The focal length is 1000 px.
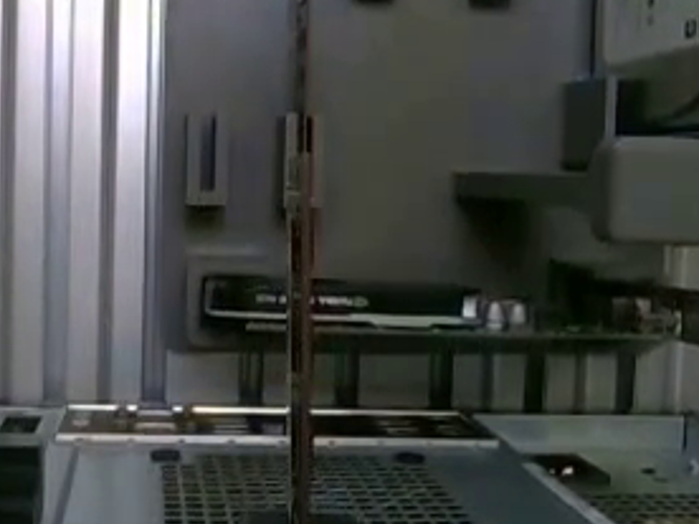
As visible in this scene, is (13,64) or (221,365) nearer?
(13,64)

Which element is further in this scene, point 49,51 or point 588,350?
point 588,350

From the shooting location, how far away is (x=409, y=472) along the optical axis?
12.86 inches

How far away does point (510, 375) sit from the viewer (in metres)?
0.422

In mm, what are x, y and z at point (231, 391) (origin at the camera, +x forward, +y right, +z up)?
(399, -47, -51)

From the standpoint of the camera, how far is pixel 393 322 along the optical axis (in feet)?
1.078

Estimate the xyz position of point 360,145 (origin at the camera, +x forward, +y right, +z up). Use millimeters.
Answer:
(393, 4, 46)

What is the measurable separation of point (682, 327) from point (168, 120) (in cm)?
19.6

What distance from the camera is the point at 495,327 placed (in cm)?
34.0

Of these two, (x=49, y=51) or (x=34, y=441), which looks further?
(x=49, y=51)

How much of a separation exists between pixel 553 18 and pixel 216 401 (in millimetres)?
202

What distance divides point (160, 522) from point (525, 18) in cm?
24.6

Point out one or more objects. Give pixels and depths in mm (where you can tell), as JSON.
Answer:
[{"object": "ram", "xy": [295, 201]}, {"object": "expansion card", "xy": [431, 302], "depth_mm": 334}]

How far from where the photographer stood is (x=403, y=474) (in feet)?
1.071

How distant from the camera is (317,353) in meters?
0.404

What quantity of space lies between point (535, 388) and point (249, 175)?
0.148 meters

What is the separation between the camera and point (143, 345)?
390mm

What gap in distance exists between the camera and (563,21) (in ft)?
1.330
